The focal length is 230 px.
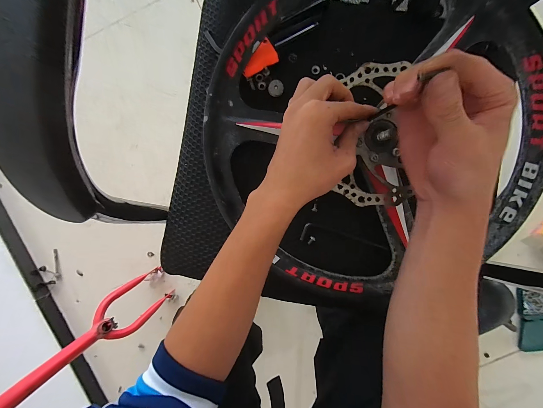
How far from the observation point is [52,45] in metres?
0.135

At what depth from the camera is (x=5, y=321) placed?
653mm

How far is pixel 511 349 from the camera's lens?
797 mm

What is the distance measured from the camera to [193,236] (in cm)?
33.6

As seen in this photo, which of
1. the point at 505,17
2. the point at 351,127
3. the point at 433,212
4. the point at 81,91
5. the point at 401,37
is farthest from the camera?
the point at 81,91

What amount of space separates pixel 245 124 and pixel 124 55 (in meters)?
0.802

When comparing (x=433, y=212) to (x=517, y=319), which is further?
(x=517, y=319)

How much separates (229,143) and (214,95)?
0.198 feet

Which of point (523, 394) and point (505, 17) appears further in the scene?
point (523, 394)

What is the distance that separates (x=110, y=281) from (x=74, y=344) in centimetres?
27.0

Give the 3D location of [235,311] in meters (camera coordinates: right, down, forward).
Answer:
(-0.035, 0.104, 0.223)

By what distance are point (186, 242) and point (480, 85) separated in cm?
34.8

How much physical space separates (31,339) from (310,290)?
0.915m

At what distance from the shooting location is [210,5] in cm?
32.9

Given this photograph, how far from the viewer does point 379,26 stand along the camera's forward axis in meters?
0.358

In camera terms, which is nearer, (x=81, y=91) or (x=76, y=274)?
(x=81, y=91)

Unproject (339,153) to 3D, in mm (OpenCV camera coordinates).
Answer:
(63, -47, 214)

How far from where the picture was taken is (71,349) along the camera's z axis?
22.42 inches

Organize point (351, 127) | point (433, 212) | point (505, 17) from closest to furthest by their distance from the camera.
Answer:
point (433, 212) → point (351, 127) → point (505, 17)

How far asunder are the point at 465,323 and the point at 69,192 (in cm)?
34.7

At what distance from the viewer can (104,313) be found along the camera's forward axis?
0.657 m

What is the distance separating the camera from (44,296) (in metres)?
0.804

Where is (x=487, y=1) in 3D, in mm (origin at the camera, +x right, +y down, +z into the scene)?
(243, -227, 258)
